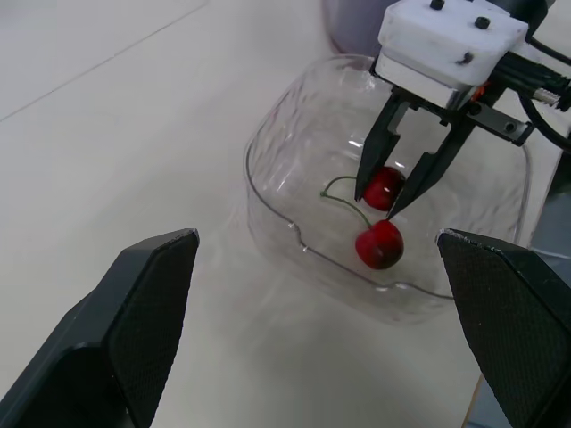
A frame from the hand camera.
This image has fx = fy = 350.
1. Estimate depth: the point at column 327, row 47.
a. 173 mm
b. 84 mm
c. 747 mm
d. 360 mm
d
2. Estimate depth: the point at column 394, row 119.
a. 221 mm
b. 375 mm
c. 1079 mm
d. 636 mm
a
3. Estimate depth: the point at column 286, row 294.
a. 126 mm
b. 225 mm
b
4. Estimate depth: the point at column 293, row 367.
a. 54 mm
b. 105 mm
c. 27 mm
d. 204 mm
d
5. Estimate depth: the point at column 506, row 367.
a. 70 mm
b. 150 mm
a
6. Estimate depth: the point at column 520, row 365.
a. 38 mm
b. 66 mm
b
